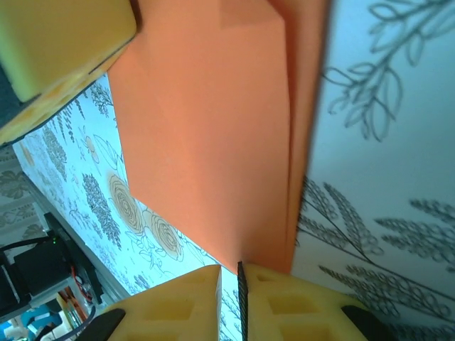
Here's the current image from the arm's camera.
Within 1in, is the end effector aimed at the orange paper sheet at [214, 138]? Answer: No.
